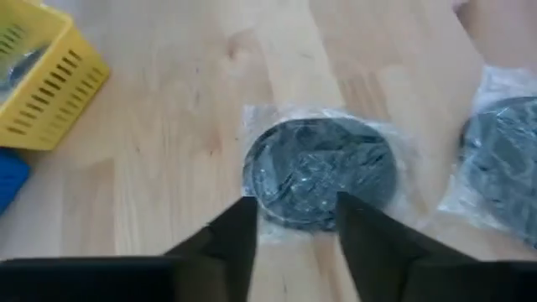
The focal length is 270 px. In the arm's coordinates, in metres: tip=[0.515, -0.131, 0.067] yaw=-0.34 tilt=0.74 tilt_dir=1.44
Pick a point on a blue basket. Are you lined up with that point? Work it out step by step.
Blue basket: at (13, 167)
Where the gripper would land if lowered straight down: (306, 219)
Gap right in the image ≈ -0.230 m
Gap up in the image ≈ 0.046 m
Image right, in the arm's axes = (cos(yaw), sin(yaw)) = (cos(-0.34), sin(-0.34)) = (0.943, -0.333)
Image up, in the arm's axes = (-sin(yaw), cos(yaw)) = (0.333, 0.943)
Move = gap right · image right + gap up · image up = -0.230 · (0.943, -0.333) + 0.046 · (0.333, 0.943) = (-0.202, 0.120) m
Goal = tip + move = (0.515, -0.131) + (-0.202, 0.120) = (0.313, -0.011) m
Distance to move = √((-0.202)² + 0.120²) = 0.235 m
Lined up (within 0.02 m)? 0.235 ≥ 0.02, so no
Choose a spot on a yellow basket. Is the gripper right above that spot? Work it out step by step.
Yellow basket: at (42, 108)
Where the gripper would land if lowered straight down: (306, 219)
Gap right in the image ≈ -0.198 m
Gap up in the image ≈ 0.087 m
Image right, in the arm's axes = (cos(yaw), sin(yaw)) = (cos(-0.34), sin(-0.34)) = (0.943, -0.333)
Image up, in the arm's axes = (-sin(yaw), cos(yaw)) = (0.333, 0.943)
Move = gap right · image right + gap up · image up = -0.198 · (0.943, -0.333) + 0.087 · (0.333, 0.943) = (-0.158, 0.148) m
Goal = tip + move = (0.515, -0.131) + (-0.158, 0.148) = (0.357, 0.017) m
Distance to move = √((-0.158)² + 0.148²) = 0.216 m
Lined up (within 0.02 m)? 0.216 ≥ 0.02, so no
